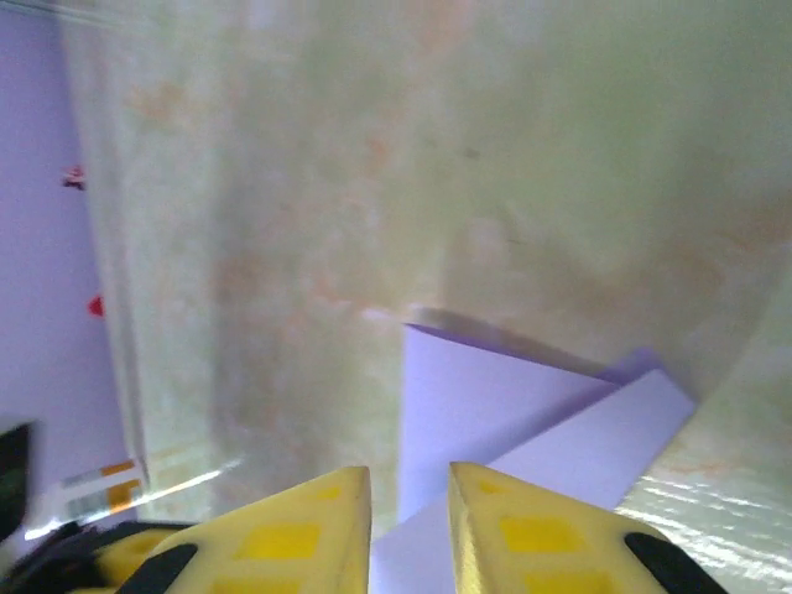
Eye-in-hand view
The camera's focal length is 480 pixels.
My fingers vs the folded paper at (495, 408): how far apart, left to right, in cm? Leave out the unit. Use signs: + is left. -2.6
In the approach direction, what's the distance between the fingertips and the folded paper at (495, 408), in cm? Leave out the unit. 4.5
